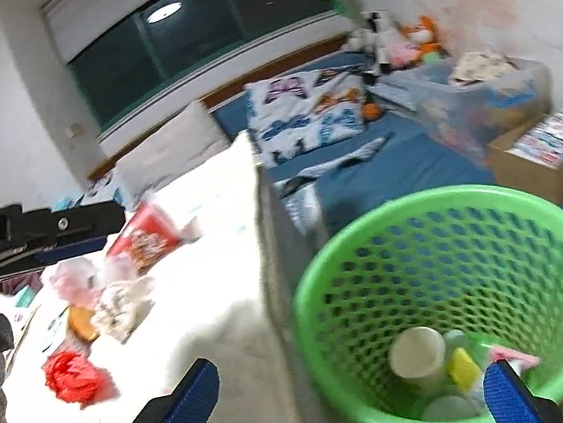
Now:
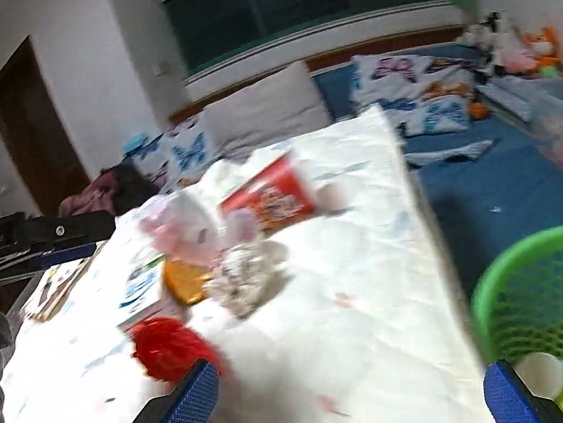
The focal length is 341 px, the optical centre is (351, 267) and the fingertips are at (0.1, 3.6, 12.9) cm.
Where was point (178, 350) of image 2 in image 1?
[74, 375]
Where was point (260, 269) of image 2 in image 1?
[128, 299]
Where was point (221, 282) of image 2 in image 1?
[101, 315]
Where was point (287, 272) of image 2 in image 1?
[153, 299]
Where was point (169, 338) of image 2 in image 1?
[67, 366]
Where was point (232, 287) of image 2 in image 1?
[110, 318]
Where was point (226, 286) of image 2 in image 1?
[105, 318]
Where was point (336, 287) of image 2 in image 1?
[185, 303]
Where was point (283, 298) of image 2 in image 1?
[150, 320]
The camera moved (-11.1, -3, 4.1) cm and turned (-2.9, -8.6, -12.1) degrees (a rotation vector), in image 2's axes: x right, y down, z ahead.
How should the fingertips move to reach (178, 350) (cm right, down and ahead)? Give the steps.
Match in image 1: (74, 375)
Lens distortion: too large to triangulate
Estimated depth ≈ 24.5 cm
Right of the camera ≈ -14.0 cm
Down from the camera ≈ 6.7 cm
From the fingertips = (right, down, depth) − fingertips = (-14.0, 6.7, 24.5) − (0.1, 3.6, 12.9) = (-14.1, 3.1, 11.6) cm
Would the fingertips close on that exact spot? no
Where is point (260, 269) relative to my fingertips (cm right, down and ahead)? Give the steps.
Match in image 1: (128, 299)
Lens distortion: too large to triangulate
Estimated depth ≈ 30.6 cm
Right of the camera ≈ -8.4 cm
Down from the camera ≈ 0.1 cm
From the fingertips = (right, down, depth) − fingertips = (-8.4, 0.1, 30.6) − (0.1, 3.6, 12.9) = (-8.5, -3.5, 17.7) cm
Would the fingertips close on that exact spot? no
